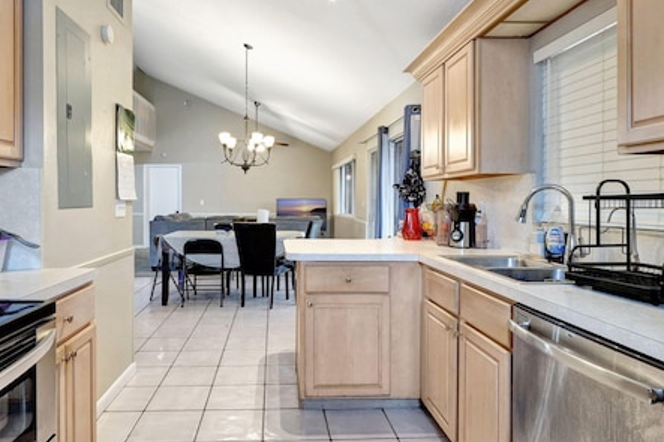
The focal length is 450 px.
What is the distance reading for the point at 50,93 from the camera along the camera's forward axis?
1769 mm

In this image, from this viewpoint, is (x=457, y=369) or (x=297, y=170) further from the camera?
(x=297, y=170)

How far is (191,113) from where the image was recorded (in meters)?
10.0

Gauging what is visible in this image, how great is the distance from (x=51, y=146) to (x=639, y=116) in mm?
2121

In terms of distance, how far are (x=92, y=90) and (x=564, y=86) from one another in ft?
7.83

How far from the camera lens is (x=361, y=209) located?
7.12m

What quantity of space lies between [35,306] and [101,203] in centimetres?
126

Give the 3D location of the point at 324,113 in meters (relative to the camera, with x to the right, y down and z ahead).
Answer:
(-0.14, -1.66, 6.78)

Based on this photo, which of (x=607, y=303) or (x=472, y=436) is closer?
(x=607, y=303)

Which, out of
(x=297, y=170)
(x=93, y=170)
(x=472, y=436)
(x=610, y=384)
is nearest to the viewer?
(x=610, y=384)

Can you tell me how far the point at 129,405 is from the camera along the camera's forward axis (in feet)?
7.91

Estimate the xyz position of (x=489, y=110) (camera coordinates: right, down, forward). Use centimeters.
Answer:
(80, -58, 237)

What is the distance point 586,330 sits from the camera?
1197 millimetres

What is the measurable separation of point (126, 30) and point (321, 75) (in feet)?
8.34

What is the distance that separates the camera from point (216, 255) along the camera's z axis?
187 inches

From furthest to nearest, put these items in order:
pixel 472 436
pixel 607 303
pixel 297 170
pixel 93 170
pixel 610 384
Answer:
pixel 297 170 > pixel 93 170 > pixel 472 436 > pixel 607 303 > pixel 610 384

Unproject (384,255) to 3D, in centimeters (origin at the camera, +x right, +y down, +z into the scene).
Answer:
(26, 18, 236)

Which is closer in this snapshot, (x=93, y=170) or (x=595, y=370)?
(x=595, y=370)

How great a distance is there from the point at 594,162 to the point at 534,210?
44 cm

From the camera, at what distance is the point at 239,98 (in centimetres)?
860

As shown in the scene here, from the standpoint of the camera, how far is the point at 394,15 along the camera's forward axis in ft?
9.78

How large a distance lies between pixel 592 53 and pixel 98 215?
254 cm

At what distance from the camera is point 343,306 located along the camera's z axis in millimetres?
2370
